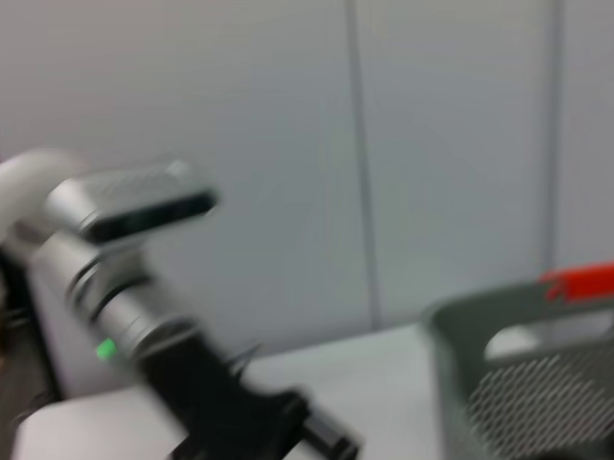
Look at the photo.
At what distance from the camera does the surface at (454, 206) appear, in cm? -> 76.5 cm.
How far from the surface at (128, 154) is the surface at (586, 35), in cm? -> 49.8 cm.
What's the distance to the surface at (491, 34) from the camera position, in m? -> 0.696 m.
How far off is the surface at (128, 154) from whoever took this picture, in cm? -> 67.3 cm.
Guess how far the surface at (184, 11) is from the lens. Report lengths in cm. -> 62.8 cm.
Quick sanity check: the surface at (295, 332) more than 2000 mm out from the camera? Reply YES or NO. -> NO.
